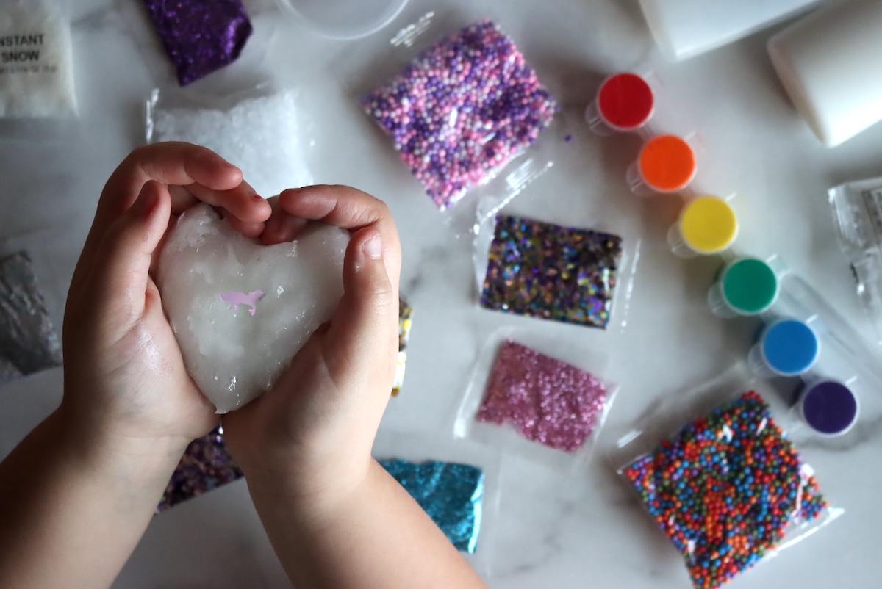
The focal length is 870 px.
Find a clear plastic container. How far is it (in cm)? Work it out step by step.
Location: (704, 228)
Endpoints: (670, 249), (733, 209)
Size in pixels = √((733 - 670)² + (249 - 209)²) = 75 px
Real size ≈ 3.1 cm
Distance from the camera = focal length · real size / size in pixels = 870 · 3.1 / 75 = 36.0 cm
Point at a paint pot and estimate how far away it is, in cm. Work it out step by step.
Location: (785, 349)
Endpoints: (749, 363), (817, 337)
Size in pixels = √((817 - 749)² + (363 - 337)²) = 73 px
Real size ≈ 3.1 cm
Distance from the camera = focal length · real size / size in pixels = 870 · 3.1 / 73 = 36.9 cm
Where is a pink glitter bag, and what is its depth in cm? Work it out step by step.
Location: (536, 399)
Endpoints: (469, 385), (607, 413)
Size in pixels = √((607 - 469)² + (413 - 385)²) = 141 px
Real size ≈ 6.2 cm
Distance from the camera = focal length · real size / size in pixels = 870 · 6.2 / 141 = 38.3 cm
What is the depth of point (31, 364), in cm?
38.0
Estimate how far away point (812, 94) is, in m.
0.354
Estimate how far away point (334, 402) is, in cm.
28.4
